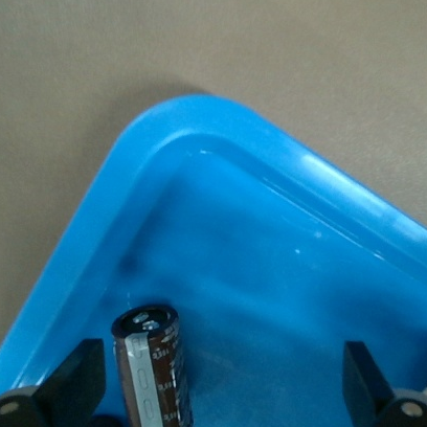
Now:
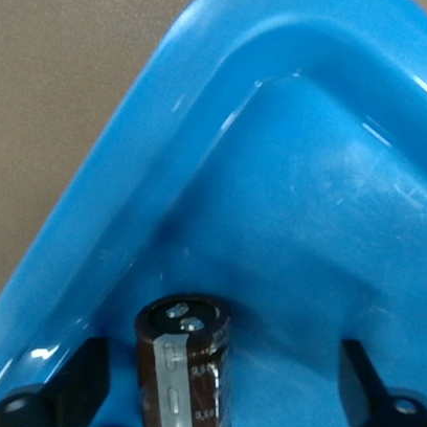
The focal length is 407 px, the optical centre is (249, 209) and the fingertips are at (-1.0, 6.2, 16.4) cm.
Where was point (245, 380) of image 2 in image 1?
[197, 364]
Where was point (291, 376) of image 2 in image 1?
[230, 357]
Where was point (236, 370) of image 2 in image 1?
[190, 356]
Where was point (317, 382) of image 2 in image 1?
[250, 361]
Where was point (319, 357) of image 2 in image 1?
[249, 341]
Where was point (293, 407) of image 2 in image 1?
[235, 381]
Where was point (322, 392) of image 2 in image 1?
[254, 369]
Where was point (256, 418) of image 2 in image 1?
[209, 392]
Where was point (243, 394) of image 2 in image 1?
[197, 374]
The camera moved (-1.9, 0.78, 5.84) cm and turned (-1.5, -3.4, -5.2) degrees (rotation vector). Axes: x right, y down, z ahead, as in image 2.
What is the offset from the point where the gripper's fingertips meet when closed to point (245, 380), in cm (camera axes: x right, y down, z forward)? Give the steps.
In image 1: (197, 364)
Lens distortion: small
With the camera's turn undone = (197, 364) rotated by (1.5, 3.4, 5.2) degrees = (209, 347)
Disparity in x = 209 - 245 = -36 px
Pixels from centre = 209 - 249 = -40 px
Depth = (focal length * move right - pixels from centre * move ahead) / disparity = (407 * (-1.9) - (-40) * 5.84) / (-36) = (-773.3 - (-233.6)) / (-36) = -539.7 / (-36) = 15.0 cm
Right of the camera = (x - centre x) * depth / focal length = (245 - 249) * 15.0 / 407 = -0.1 cm
Down from the camera = (y - centre y) * depth / focal length = (380 - 209) * 15.0 / 407 = 6.3 cm
Offset = (right, down, depth) - fingertips = (-0.1, 6.3, 15.0) - (-1.0, 6.2, 16.4) = (0.9, 0.1, -1.4) cm
Would closing now pinch that exact spot? yes
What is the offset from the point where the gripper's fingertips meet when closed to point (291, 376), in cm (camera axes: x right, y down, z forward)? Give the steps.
In image 1: (230, 357)
Lens distortion: small
With the camera's turn undone = (230, 357) rotated by (1.5, 3.4, 5.2) degrees = (241, 344)
Disparity in x = 241 - 291 = -50 px
Pixels from centre = 241 - 249 = -8 px
Depth = (focal length * move right - pixels from centre * move ahead) / disparity = (407 * (-1.9) - (-8) * 5.84) / (-50) = (-773.3 - (-46.72)) / (-50) = -726.58 / (-50) = 14.5 cm
Right of the camera = (x - centre x) * depth / focal length = (291 - 249) * 14.5 / 407 = 1.5 cm
Down from the camera = (y - centre y) * depth / focal length = (376 - 209) * 14.5 / 407 = 5.9 cm
Offset = (right, down, depth) - fingertips = (1.5, 5.9, 14.5) - (-1.0, 6.2, 16.4) = (2.5, -0.3, -1.9) cm
Would closing now pinch that exact spot? maybe
